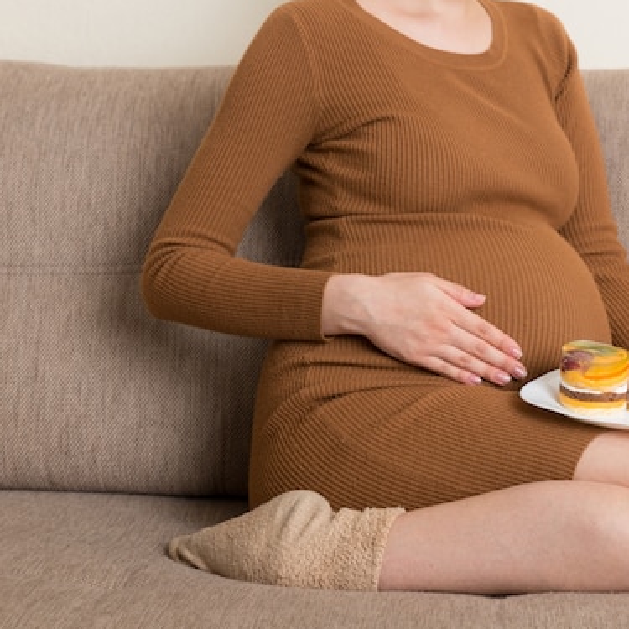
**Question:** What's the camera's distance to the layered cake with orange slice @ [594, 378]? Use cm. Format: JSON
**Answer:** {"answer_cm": 190.3}

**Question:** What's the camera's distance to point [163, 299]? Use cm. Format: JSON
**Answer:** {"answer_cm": 203.6}

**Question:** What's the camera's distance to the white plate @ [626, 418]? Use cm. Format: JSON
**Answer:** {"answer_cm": 191.6}

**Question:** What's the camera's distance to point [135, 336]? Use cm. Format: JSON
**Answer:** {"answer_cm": 224.2}

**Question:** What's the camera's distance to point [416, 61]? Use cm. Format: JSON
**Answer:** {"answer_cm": 212.1}

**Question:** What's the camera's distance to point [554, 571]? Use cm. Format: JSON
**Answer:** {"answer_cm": 182.8}

